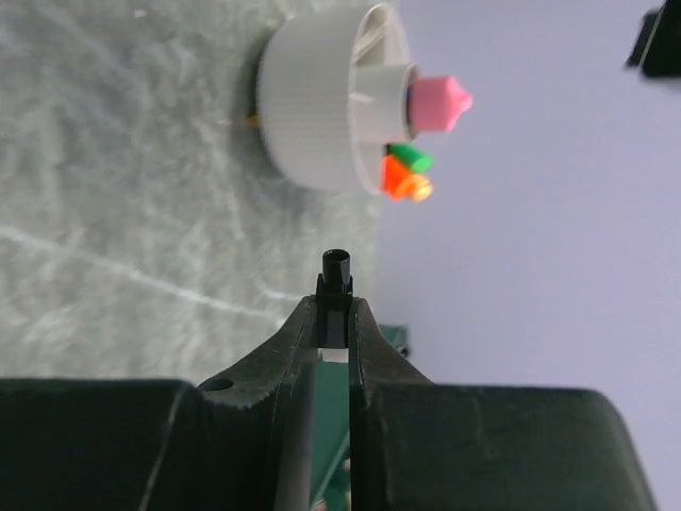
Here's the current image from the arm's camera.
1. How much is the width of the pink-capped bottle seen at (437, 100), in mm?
52
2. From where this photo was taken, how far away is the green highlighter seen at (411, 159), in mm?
364
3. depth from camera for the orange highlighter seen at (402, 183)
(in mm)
362
